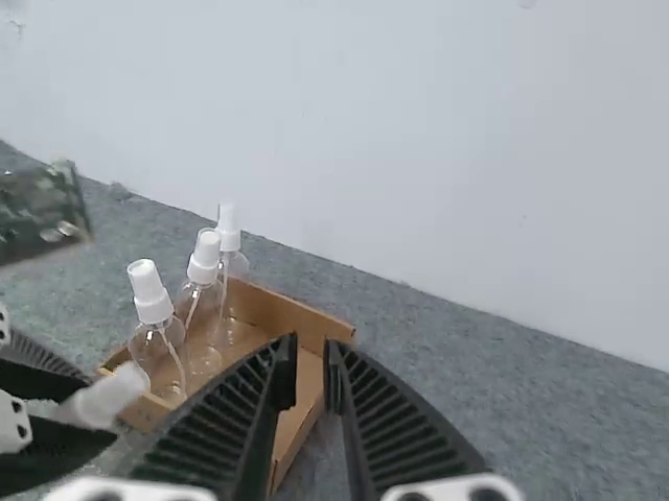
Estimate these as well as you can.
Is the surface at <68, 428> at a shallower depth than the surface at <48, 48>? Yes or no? yes
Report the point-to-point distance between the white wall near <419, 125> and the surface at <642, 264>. 11.1 in
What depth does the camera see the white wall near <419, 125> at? 19.8 in
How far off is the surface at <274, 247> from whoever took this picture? 24.3 in
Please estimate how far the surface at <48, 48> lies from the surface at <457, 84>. 19.7 in
